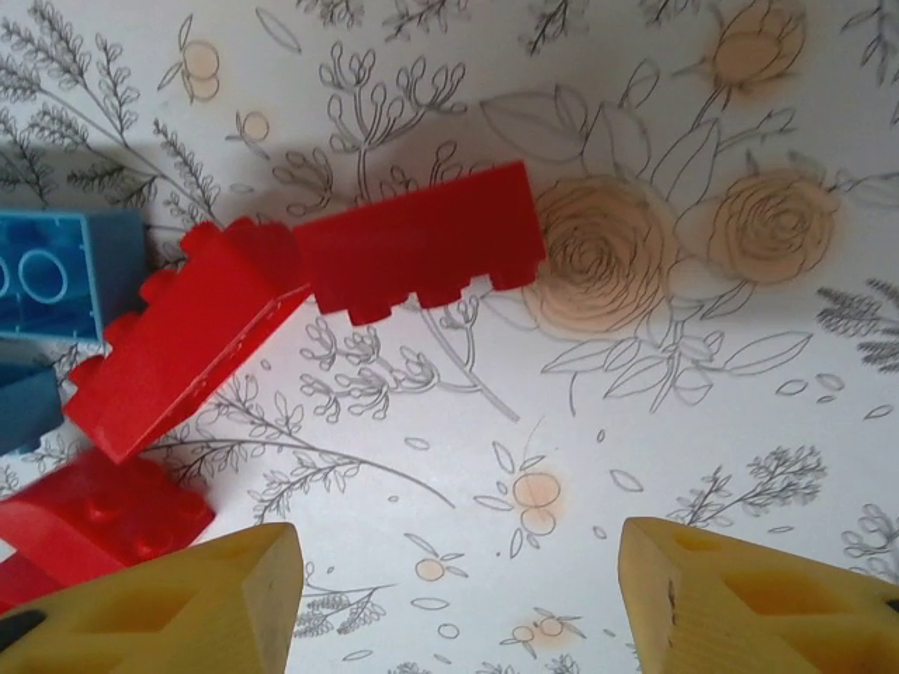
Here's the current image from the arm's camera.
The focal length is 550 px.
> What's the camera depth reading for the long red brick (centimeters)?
10.8 centimeters
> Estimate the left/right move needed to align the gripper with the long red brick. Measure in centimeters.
left by 0.7 centimeters
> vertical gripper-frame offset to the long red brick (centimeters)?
up by 3.9 centimeters
